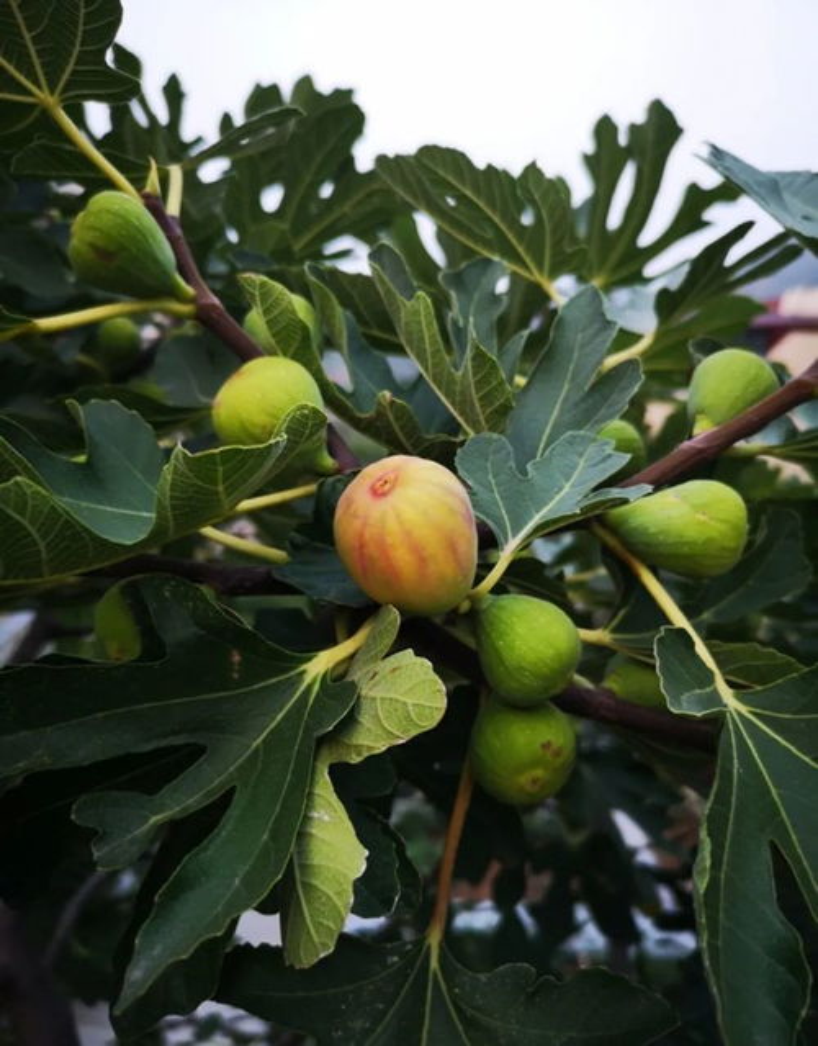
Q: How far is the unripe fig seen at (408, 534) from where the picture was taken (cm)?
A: 47.2
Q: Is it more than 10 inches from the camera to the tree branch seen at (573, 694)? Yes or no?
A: Yes.
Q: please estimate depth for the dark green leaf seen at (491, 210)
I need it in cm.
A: 68.2
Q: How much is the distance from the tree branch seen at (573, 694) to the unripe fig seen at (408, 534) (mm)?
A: 118
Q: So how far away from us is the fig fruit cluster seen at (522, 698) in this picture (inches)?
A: 20.4
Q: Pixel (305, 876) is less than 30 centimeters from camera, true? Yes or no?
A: No.
